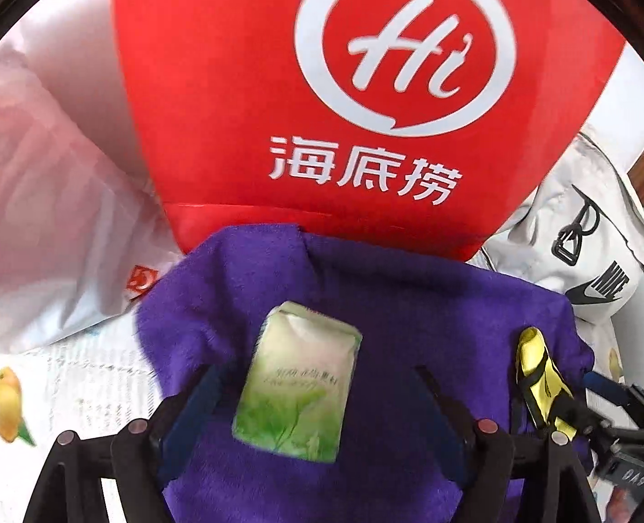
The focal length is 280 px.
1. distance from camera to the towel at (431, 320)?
7.3 in
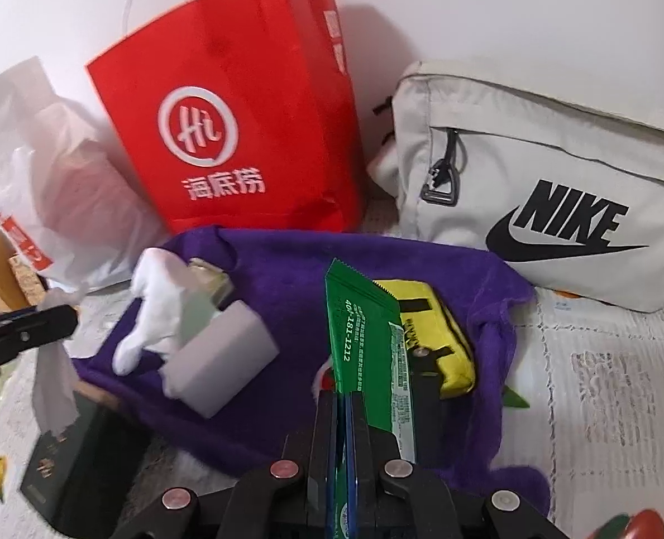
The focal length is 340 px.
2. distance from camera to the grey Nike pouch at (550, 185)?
8.5 in
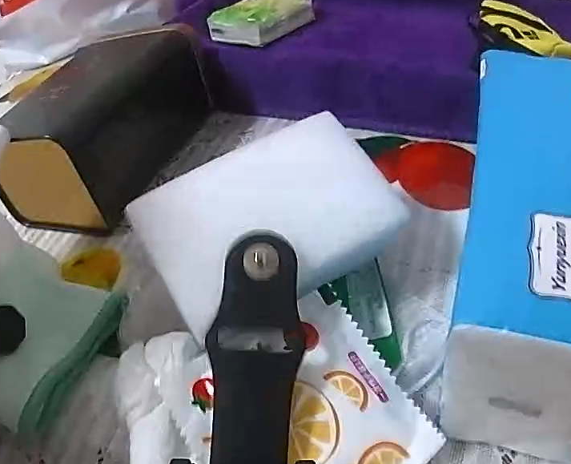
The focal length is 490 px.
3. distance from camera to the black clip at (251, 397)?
4.9 in
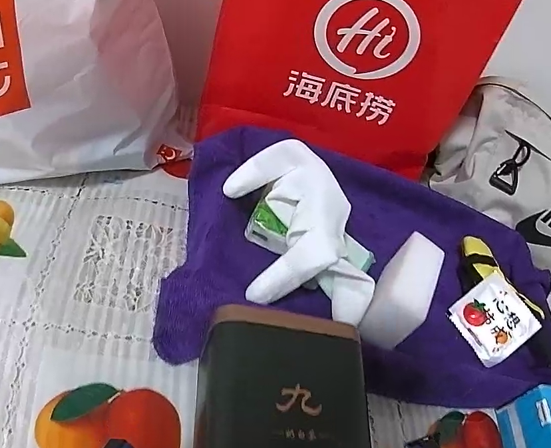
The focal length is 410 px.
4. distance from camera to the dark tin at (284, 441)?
6.0 in
